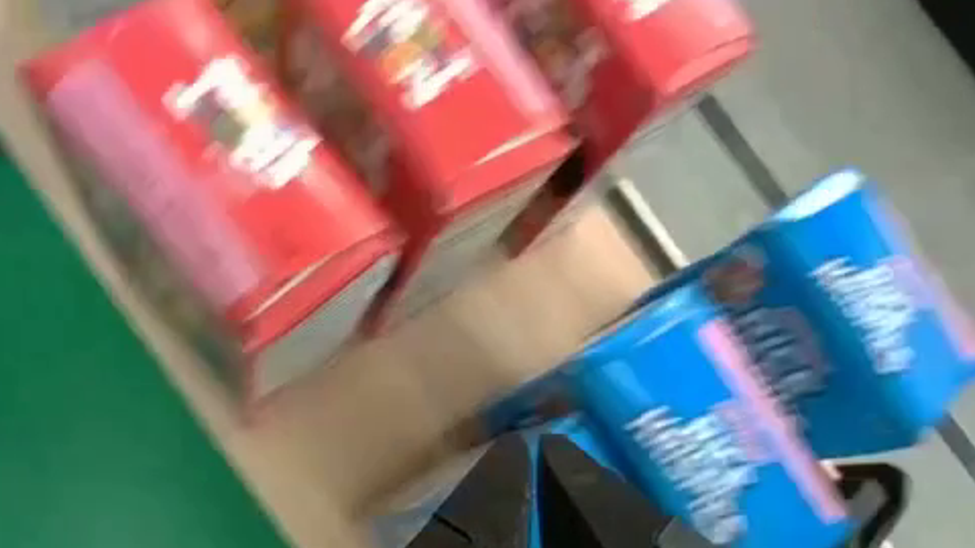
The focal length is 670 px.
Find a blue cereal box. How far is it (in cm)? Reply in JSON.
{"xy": [868, 349], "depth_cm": 17.5}
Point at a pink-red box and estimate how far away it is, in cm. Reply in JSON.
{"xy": [249, 231], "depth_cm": 12.8}
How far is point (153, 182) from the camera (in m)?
0.127
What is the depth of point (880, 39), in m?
1.924
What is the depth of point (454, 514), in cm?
7.7
